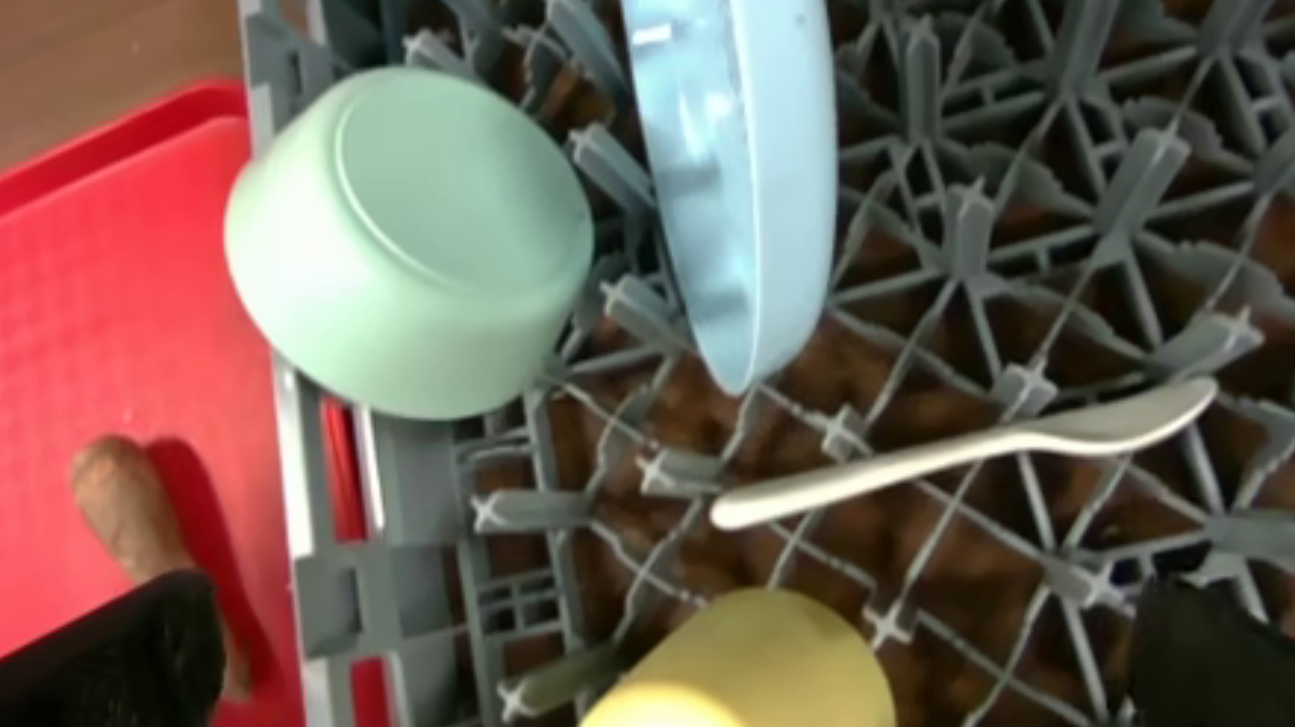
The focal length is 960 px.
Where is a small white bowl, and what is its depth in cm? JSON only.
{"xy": [404, 216], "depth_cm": 27.6}
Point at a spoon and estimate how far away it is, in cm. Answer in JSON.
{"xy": [1105, 431], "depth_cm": 28.5}
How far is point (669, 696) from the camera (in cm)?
22.3
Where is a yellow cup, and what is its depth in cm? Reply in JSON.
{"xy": [746, 719], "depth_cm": 22.0}
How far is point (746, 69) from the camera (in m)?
0.185
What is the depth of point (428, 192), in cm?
28.6
